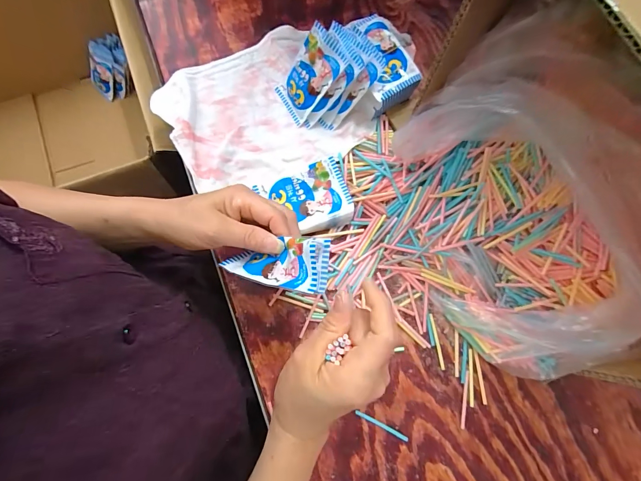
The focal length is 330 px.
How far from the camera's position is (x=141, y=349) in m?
0.243

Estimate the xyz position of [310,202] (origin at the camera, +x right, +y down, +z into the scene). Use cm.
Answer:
(-1.2, -4.5, 39.1)

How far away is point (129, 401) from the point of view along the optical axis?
217mm

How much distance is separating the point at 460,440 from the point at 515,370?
0.096 m

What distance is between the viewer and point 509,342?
34.9 cm

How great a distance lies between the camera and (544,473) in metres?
0.353

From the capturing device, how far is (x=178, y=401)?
25.1 centimetres

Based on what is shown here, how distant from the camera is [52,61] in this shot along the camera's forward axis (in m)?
0.685

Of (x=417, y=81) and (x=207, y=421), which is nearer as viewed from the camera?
(x=207, y=421)

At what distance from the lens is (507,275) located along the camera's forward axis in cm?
37.3

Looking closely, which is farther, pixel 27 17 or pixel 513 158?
pixel 27 17

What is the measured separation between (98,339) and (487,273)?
1.215 feet

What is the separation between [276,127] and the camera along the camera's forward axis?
43.1cm

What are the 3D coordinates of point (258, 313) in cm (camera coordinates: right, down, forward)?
(-7.2, 8.5, 38.3)

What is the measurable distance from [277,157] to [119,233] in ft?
0.647

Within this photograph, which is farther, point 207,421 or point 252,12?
point 252,12

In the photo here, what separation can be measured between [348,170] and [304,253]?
7.73 inches

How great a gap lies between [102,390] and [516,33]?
44.7 centimetres

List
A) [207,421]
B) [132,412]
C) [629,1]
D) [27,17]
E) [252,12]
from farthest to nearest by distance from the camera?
[27,17], [252,12], [207,421], [132,412], [629,1]

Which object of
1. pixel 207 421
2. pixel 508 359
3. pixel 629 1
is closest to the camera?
pixel 629 1

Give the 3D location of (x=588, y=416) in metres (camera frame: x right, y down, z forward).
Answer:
(0.298, 0.195, 0.366)

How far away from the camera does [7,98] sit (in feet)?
2.316

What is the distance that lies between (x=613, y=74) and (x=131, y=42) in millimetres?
591
